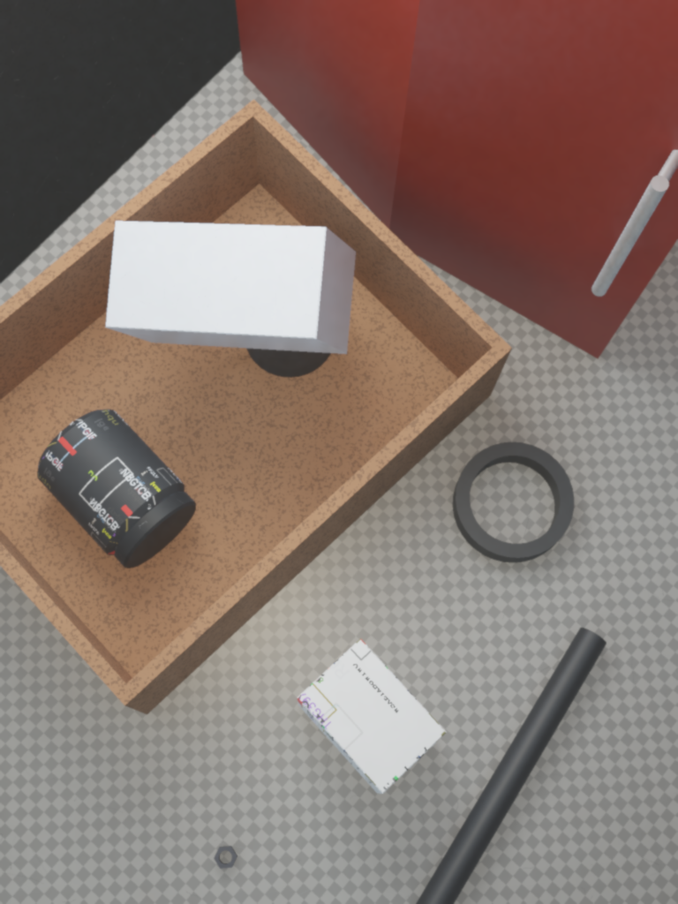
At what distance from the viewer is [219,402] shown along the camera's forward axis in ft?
3.459

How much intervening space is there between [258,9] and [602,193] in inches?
14.09

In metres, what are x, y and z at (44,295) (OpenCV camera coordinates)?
(-0.235, -0.125, 0.965)

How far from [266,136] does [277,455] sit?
0.882 ft

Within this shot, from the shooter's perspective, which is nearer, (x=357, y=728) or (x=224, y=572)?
(x=357, y=728)

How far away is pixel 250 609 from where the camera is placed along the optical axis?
38.11 inches

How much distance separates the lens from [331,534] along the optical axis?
3.237ft

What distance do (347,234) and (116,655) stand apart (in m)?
0.401

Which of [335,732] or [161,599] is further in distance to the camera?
[161,599]

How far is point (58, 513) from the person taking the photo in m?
1.026

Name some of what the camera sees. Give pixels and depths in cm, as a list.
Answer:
- jar (116,487): 94.7 cm

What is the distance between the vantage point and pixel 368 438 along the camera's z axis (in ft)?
3.439

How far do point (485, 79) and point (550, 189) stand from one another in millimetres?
107

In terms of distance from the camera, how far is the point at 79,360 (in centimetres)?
106.2

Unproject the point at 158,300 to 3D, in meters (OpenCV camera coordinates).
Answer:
(-0.133, -0.111, 0.890)

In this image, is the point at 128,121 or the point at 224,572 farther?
the point at 128,121

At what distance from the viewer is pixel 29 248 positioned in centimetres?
160.4

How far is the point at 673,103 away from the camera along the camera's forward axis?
71.3cm
